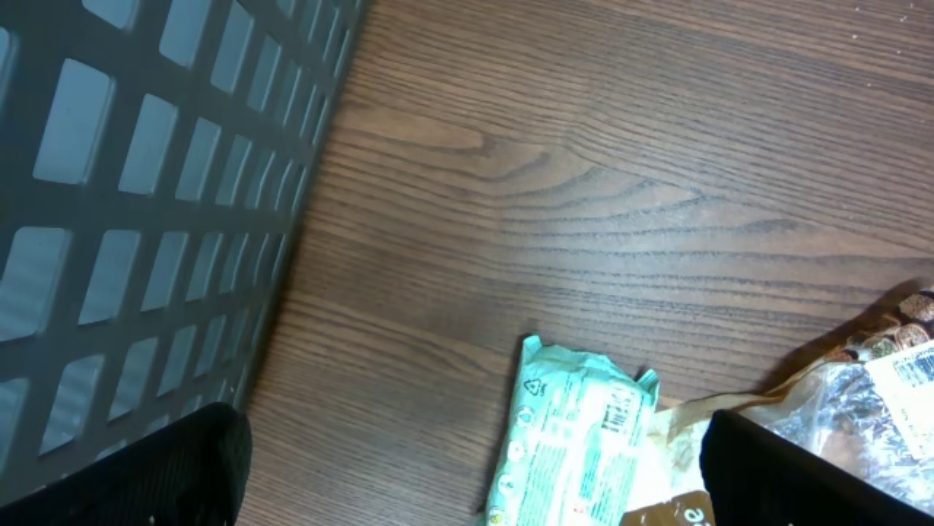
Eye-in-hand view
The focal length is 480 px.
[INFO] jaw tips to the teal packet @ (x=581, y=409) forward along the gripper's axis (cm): 12.6
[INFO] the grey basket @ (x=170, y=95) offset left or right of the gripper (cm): left: 8.2
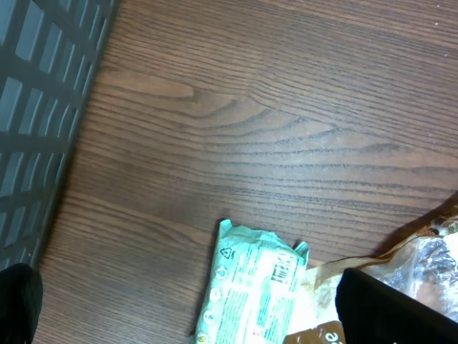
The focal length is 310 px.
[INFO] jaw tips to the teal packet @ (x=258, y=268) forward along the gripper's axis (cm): 12.6
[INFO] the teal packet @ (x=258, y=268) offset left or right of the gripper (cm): right: 6.2
